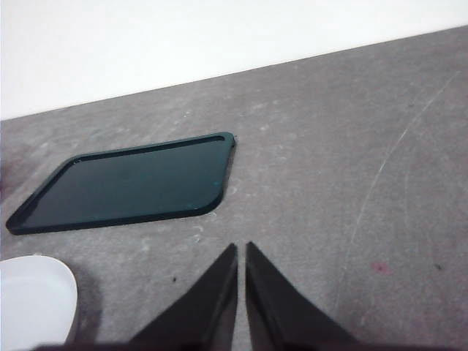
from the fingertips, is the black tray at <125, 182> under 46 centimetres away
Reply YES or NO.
YES.
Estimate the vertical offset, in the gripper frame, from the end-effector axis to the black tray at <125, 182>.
Down: 8.7 centimetres.
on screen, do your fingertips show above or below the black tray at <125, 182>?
Below.
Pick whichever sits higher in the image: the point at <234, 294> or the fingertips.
The fingertips.
